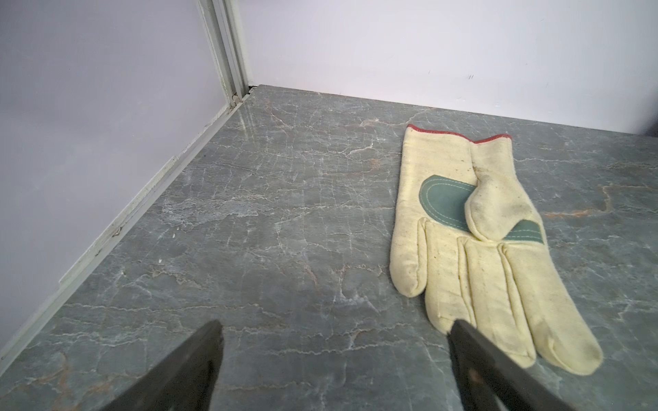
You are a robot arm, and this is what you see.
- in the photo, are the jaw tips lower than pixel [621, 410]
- no
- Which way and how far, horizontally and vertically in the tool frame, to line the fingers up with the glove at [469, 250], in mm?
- right by 118 millimeters; down by 36 millimeters
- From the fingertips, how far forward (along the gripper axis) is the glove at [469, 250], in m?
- around 0.097 meters
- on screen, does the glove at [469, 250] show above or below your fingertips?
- above
